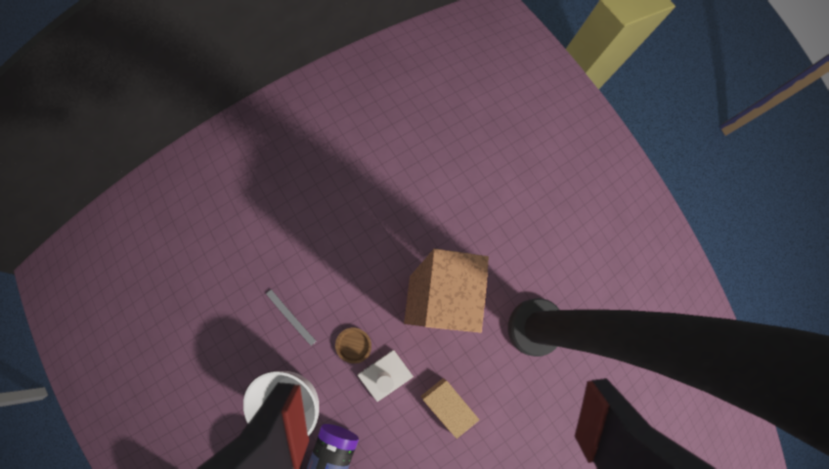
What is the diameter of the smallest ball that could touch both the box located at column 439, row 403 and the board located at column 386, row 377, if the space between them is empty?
roughly 3 centimeters
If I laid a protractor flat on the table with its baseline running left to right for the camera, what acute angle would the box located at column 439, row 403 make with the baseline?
roughly 52 degrees
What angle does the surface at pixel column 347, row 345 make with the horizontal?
roughly 0 degrees
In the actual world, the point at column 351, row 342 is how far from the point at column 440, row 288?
roughly 25 centimeters
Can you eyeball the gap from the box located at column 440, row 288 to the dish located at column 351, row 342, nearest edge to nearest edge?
roughly 5 centimeters
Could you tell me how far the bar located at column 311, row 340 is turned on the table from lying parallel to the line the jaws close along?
roughly 46 degrees
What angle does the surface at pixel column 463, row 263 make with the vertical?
roughly 90 degrees
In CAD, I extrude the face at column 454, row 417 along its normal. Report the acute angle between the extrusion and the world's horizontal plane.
roughly 90 degrees
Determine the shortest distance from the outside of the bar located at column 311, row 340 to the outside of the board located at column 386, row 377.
roughly 8 centimeters
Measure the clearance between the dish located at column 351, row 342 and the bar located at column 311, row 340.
roughly 3 centimeters
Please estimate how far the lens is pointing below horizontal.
roughly 76 degrees
